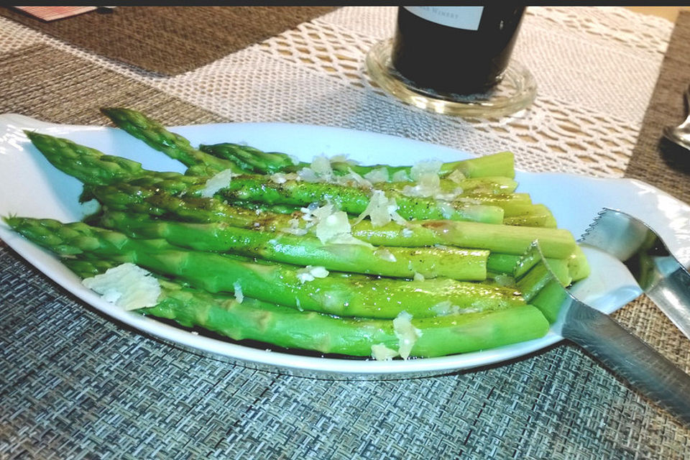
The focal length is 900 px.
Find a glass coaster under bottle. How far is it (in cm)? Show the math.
Pixel: (461, 72)
Endpoints: (370, 50), (532, 76)
Size in pixels = √((532 − 370)² + (76 − 50)²) = 164 px
Physical size ≈ 9.0 cm
Distance from the camera = focal length × physical size / size in pixels = 900 × 9.0 / 164 = 49.4 cm
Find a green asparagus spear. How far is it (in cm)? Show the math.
Pixel: (271, 274)
Endpoints: (5, 221), (522, 303)
Size in pixels = √((522 − 5)² + (303 − 221)²) = 523 px
Physical size ≈ 19.3 cm
Distance from the camera = focal length × physical size / size in pixels = 900 × 19.3 / 523 = 33.2 cm
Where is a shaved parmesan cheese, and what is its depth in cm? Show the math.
Pixel: (126, 287)
Endpoints: (82, 279), (159, 292)
Size in pixels = √((159 − 82)² + (292 − 279)²) = 78 px
Physical size ≈ 2.8 cm
Distance from the camera = focal length × physical size / size in pixels = 900 × 2.8 / 78 = 32.3 cm
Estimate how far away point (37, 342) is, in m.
0.330
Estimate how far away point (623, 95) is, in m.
0.537
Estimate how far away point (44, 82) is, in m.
0.462
